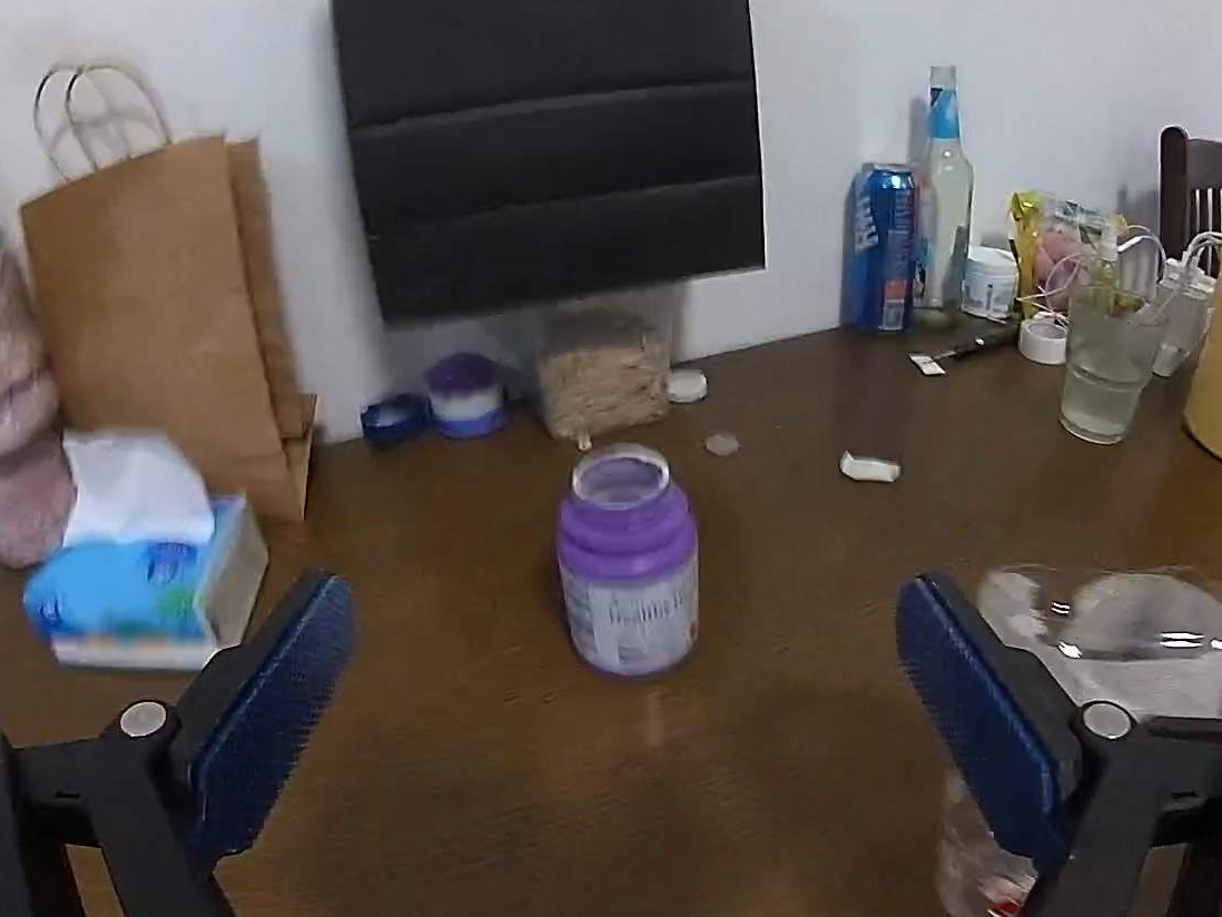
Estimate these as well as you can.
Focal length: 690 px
### How wide does the hand have to open to take the purple jar at (626, 564)?
Options: 6.1 centimetres | 3.3 centimetres | 11.2 centimetres
6.1 centimetres

### Determine the distance from the purple jar at (626, 564) to the tissue box at (140, 577).
Options: 62.5 centimetres | 40.4 centimetres | 96.8 centimetres | 26.1 centimetres
26.1 centimetres

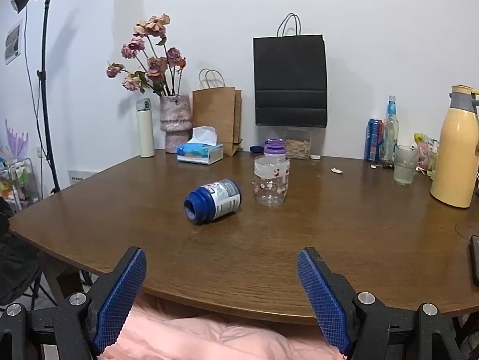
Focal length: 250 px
### How wide does the hand have to open to take the blue bottle at (212, 200)?
Options: 3.2 centimetres | 6.3 centimetres
6.3 centimetres

### Determine the distance from the purple jar at (275, 147) to the brown table at (345, 231).
Options: 19.9 centimetres | 33.9 centimetres | 57.7 centimetres | 98.3 centimetres
33.9 centimetres

